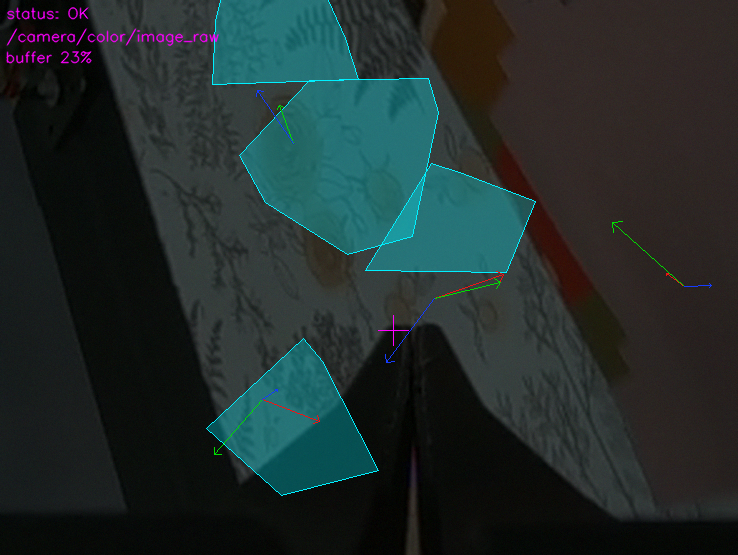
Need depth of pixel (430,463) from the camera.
~0.093 meters
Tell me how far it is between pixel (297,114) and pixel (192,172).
~0.085 meters
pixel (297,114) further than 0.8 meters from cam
No
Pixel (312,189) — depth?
~0.357 meters
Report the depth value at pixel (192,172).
~0.426 meters
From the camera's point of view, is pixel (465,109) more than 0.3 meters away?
No
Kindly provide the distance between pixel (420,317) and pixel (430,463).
~0.227 meters
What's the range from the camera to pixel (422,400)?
~0.110 meters
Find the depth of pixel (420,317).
~0.319 meters
